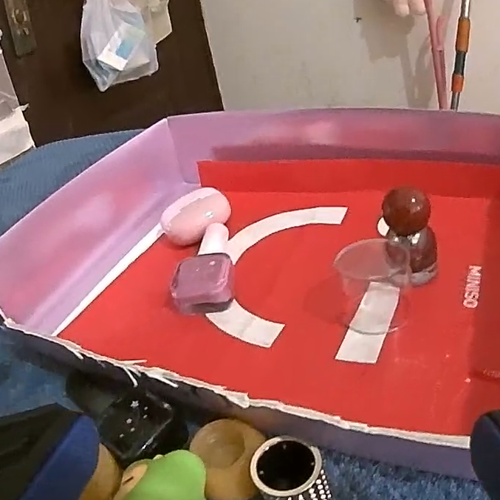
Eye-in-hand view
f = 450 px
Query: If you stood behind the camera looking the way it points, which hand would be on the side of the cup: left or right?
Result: right
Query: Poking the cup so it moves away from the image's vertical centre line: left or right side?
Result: left
